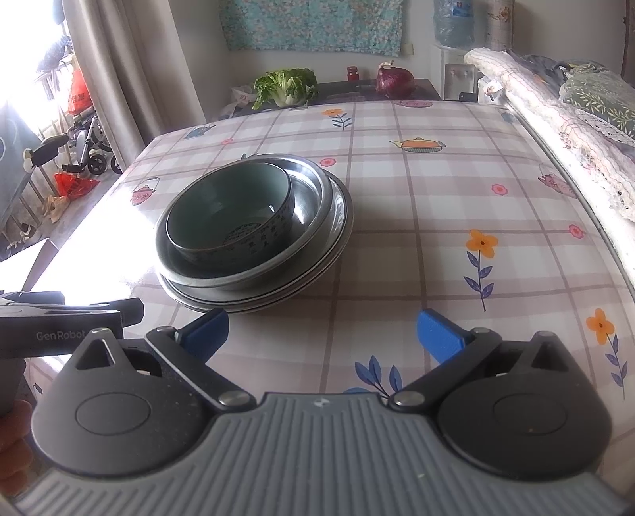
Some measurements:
The distance from the camera to the spot at pixel (487, 120) exceeds that to the spot at pixel (459, 191) by 0.125 m.
For the spot at pixel (400, 93) versus the spot at pixel (304, 118), the deeper object is the spot at pixel (400, 93).
The spot at pixel (367, 26) sits 1.565 m from the camera.
The picture puts the spot at pixel (551, 147) at a depth of 0.356 m.
Measured in 3D, the distance from the spot at pixel (140, 235) to the spot at pixel (487, 120) is 0.575 m.
The distance from the camera to the spot at pixel (140, 235) is 0.340 m.
The direct distance between the spot at pixel (551, 147) and the spot at pixel (400, 93) works out to 0.366 m.
A straight line from the spot at pixel (367, 26) to the spot at pixel (459, 191) would be 1.865 m long.
